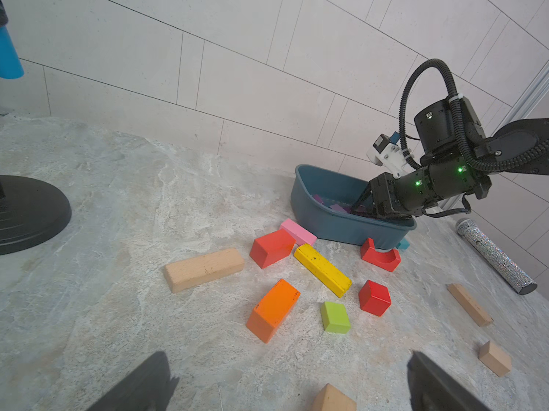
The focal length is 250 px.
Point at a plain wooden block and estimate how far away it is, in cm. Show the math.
Location: (188, 273)
Edge pixels: (166, 280), (241, 255)
Apparent span = sqrt((241 - 166)^2 + (280 - 255)^2) = 79 px
True span ≈ 9.2 cm
Distance = focal length * true span / apparent span = 250 * 9.2 / 79 = 29.1 cm
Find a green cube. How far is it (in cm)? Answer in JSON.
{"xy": [334, 317], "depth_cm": 30.9}
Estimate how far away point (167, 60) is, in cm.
49.0
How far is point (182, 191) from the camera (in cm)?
42.1
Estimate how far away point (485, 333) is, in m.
0.433
